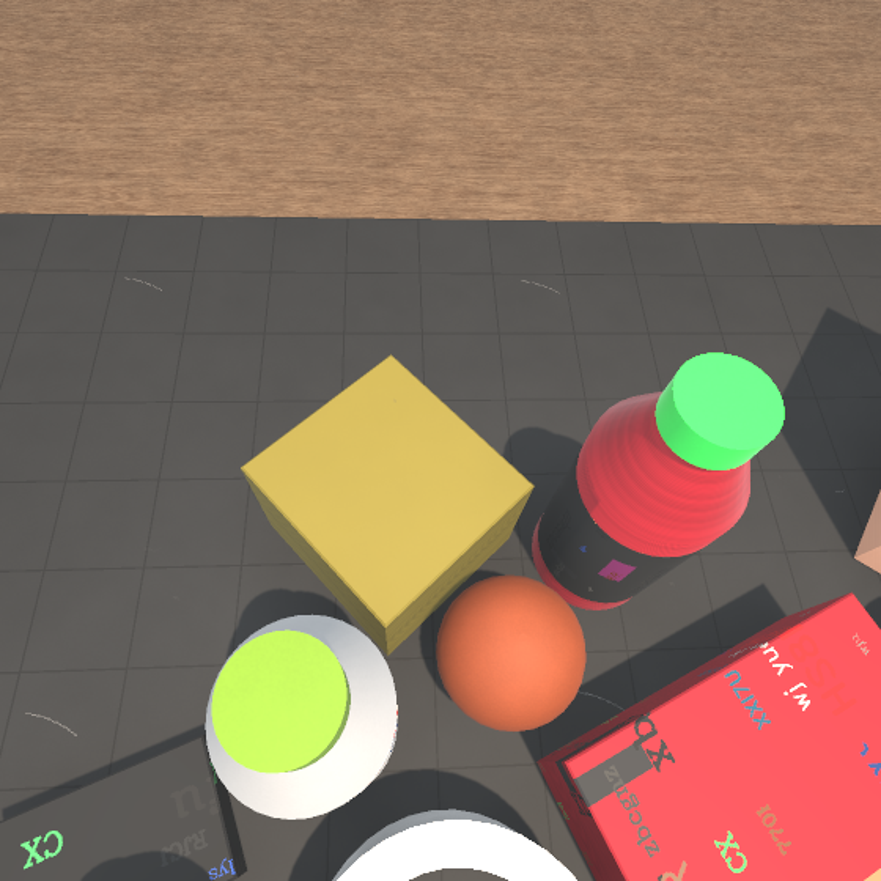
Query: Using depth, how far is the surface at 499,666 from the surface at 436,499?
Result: 61 mm
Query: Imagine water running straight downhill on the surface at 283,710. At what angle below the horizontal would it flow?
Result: 0°
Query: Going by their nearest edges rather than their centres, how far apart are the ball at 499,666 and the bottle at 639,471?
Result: 10 mm
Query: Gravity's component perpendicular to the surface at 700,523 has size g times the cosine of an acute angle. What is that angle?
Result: 63°
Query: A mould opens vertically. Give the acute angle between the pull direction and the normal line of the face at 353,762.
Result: 62°
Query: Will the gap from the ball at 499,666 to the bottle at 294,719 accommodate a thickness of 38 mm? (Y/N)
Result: N
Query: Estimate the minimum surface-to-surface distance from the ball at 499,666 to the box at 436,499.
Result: 6 mm
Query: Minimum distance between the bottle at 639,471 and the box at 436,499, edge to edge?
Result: 11 mm
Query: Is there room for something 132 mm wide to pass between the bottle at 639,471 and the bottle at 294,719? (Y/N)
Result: N
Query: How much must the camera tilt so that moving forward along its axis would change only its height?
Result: 27°
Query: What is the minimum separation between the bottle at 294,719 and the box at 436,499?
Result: 8 mm
